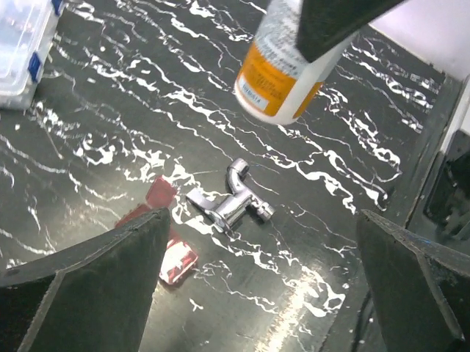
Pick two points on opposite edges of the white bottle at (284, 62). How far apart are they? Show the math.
Physical size ≈ 4.6 cm
Endpoints: (252, 43), (321, 84)
Size in the image = √((321 - 252)² + (84 - 43)²) = 80 px
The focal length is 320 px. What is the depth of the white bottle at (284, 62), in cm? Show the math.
Distance from the camera = focal length × physical size / size in the image = 320 × 4.6 / 80 = 18.4 cm
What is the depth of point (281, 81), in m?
0.178
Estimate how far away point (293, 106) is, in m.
0.192
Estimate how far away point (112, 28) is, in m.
0.456
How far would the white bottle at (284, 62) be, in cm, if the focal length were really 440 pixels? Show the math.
Distance from the camera = focal length × physical size / size in the image = 440 × 4.6 / 80 = 25.3 cm
